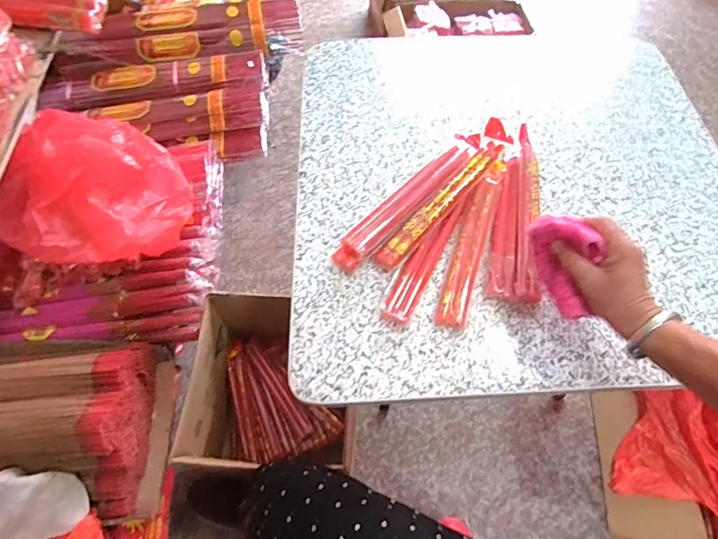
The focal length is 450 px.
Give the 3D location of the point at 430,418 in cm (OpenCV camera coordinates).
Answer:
(18.2, 37.3, 111.2)

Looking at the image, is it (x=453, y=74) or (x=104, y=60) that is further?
(x=104, y=60)

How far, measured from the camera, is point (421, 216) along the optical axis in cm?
61.0

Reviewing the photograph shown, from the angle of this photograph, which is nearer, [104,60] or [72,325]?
[72,325]

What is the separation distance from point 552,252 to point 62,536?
2.931ft

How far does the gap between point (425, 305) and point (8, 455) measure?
77.6 centimetres

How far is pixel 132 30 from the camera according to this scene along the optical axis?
141.9cm

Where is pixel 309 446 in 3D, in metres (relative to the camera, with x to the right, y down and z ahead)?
(-0.111, 0.403, 1.024)

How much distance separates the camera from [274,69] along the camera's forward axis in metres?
1.45

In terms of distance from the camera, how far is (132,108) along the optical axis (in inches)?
50.84

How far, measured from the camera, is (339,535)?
19.58 inches

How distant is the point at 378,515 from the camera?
1.655ft

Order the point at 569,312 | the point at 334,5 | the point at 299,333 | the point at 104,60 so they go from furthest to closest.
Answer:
the point at 334,5, the point at 104,60, the point at 299,333, the point at 569,312

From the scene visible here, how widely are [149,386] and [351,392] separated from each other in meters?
0.63

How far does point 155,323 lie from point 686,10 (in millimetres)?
2200

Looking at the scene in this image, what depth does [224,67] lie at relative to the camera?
134.2 cm

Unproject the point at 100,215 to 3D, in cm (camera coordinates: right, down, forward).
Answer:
(-49.7, -10.5, 89.5)

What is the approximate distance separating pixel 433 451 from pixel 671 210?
745mm

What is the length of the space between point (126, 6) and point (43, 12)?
2.703 ft

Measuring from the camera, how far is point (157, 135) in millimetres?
1295

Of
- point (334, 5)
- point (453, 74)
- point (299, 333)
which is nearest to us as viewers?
point (299, 333)

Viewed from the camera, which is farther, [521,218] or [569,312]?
[521,218]

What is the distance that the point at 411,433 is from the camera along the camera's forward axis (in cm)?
109.7
